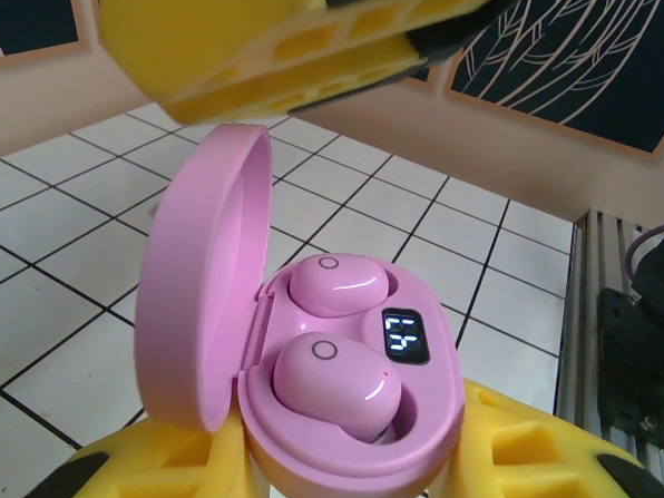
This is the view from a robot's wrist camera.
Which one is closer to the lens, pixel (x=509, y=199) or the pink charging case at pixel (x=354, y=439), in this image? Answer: pink charging case at pixel (x=354, y=439)
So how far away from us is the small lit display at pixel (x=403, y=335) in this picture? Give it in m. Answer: 0.085
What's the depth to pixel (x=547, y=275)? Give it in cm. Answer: 54.9
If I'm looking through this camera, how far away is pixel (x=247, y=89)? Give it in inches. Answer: 3.8
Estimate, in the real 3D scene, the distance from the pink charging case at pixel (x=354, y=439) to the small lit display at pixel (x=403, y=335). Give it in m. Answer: 0.023
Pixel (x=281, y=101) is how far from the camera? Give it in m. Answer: 0.105
